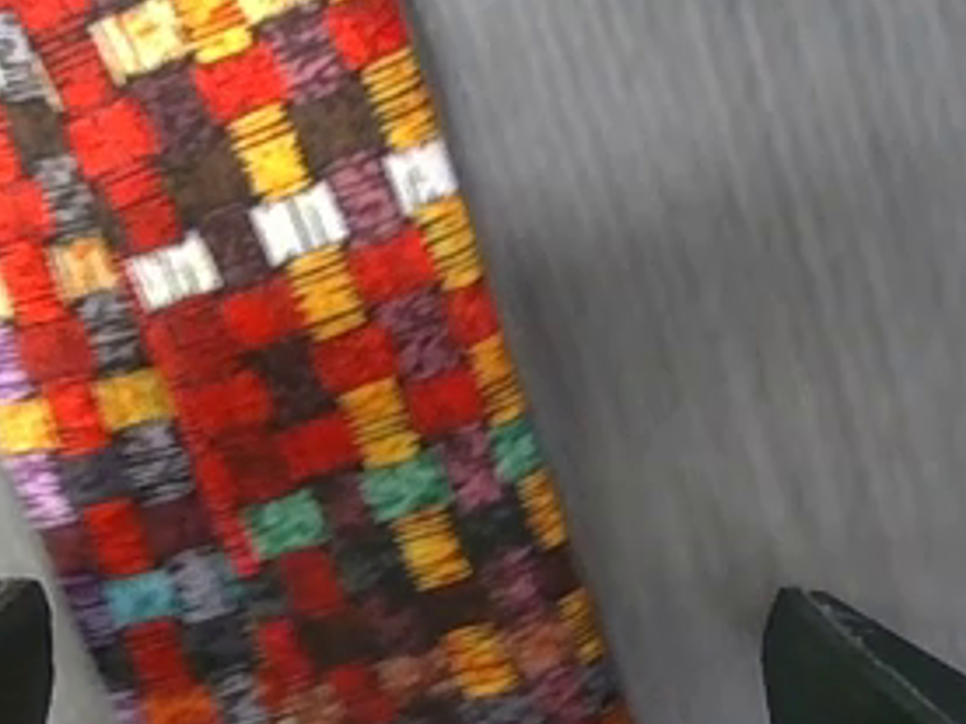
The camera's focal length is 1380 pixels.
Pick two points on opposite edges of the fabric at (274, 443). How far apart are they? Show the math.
Real span ≈ 5.5 cm
Edge pixels: (44, 541), (505, 347)
Span in pixels = √((505 − 44)² + (541 − 347)²) = 500 px
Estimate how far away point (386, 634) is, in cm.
15.2
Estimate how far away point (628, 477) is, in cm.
14.9
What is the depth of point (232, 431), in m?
0.14
